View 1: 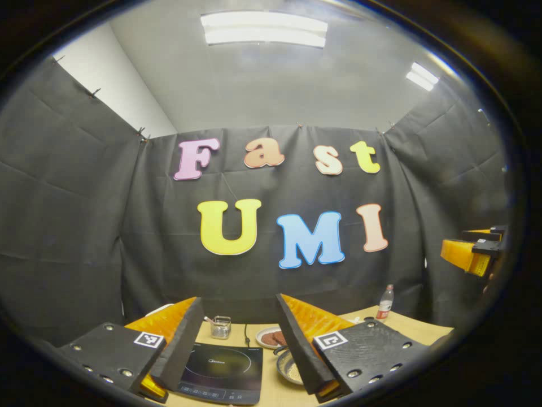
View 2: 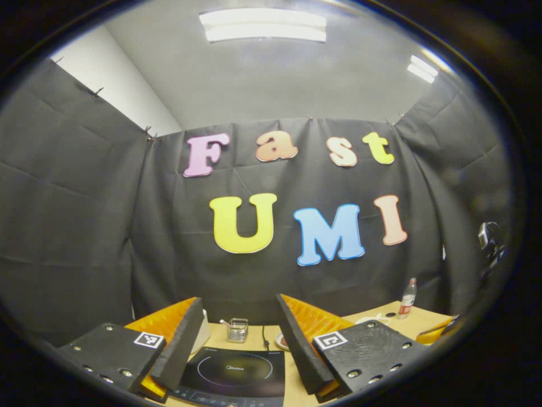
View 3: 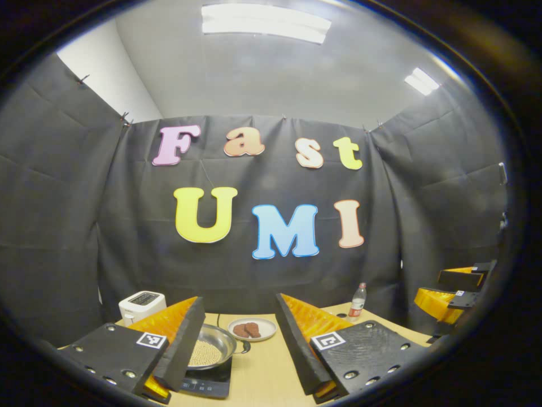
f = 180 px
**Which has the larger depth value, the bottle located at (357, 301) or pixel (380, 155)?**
pixel (380, 155)

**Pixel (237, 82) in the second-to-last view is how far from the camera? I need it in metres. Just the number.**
1.900

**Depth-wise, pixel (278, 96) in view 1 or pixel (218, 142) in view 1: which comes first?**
pixel (218, 142) in view 1

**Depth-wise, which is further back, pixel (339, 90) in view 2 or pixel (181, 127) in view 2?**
pixel (181, 127) in view 2

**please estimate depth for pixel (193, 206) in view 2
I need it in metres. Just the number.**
0.930

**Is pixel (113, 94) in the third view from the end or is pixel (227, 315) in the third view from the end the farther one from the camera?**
pixel (113, 94) in the third view from the end

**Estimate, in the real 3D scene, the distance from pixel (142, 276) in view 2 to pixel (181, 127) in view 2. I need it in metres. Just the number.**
2.720

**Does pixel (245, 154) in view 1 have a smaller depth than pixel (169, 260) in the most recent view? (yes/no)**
no

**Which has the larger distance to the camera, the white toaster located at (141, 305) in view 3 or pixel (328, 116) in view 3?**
pixel (328, 116) in view 3

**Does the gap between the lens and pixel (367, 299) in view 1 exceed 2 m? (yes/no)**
no

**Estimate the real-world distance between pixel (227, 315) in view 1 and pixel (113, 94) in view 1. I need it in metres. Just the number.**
2.438

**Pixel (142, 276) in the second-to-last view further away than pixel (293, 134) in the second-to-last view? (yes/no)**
no

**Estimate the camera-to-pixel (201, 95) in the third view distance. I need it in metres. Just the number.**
2.046

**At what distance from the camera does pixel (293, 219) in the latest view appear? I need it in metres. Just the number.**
0.988

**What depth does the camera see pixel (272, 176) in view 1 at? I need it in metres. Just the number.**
1.077

